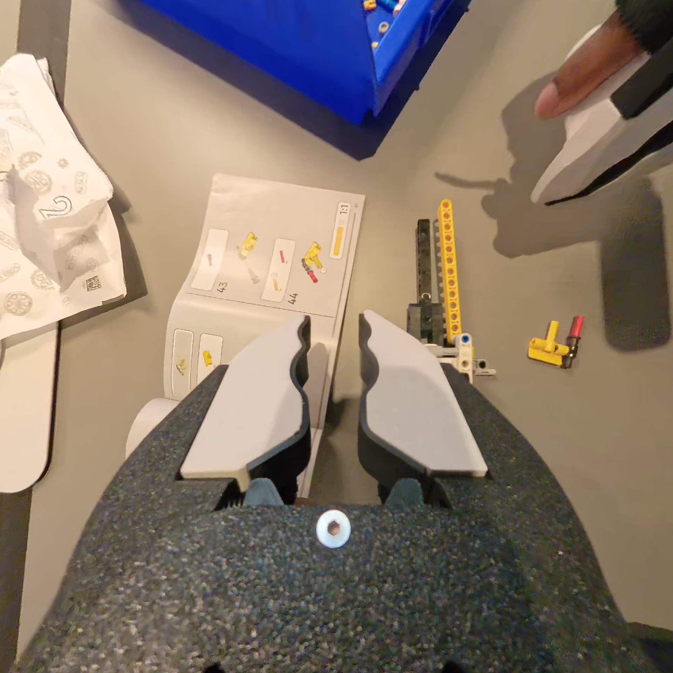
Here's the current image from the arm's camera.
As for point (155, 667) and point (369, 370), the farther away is point (369, 370).
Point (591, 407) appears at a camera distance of 212 millimeters.
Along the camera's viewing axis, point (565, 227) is 219 millimeters out.
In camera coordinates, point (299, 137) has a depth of 233 millimeters.
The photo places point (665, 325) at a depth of 212 millimeters.
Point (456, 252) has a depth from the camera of 223 millimeters.
